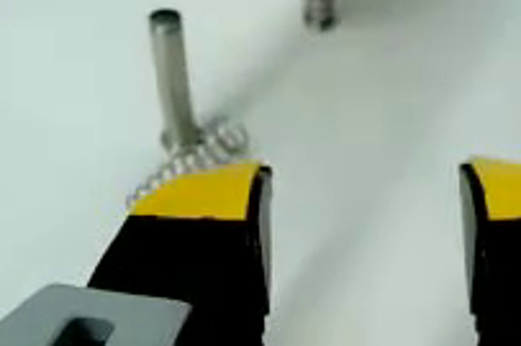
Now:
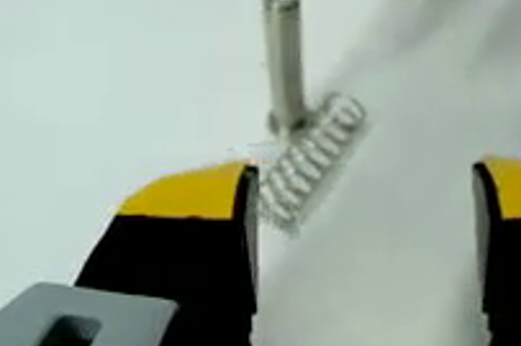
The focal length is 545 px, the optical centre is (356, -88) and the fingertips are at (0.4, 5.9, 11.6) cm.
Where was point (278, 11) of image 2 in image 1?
[163, 35]
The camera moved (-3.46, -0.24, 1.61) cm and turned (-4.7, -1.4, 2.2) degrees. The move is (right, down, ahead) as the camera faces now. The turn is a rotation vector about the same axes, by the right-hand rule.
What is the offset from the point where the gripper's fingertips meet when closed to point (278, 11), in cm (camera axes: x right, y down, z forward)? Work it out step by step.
Match in image 1: (163, 35)
Lens distortion: too large to triangulate
Depth by eye ≈ 15.1 cm
Right of the camera = (x − centre x) × depth / focal length = (278 − 356) × 15.1 / 545 = -2.2 cm
Down from the camera = (y − centre y) × depth / focal length = (11 − (-88)) × 15.1 / 545 = 2.7 cm
From the fingertips = (right, down, depth) − fingertips = (-2.2, 2.7, 15.1) − (0.4, 5.9, 11.6) = (-2.6, -3.2, 3.5) cm
If I closed now, would that point be between the fingertips? no
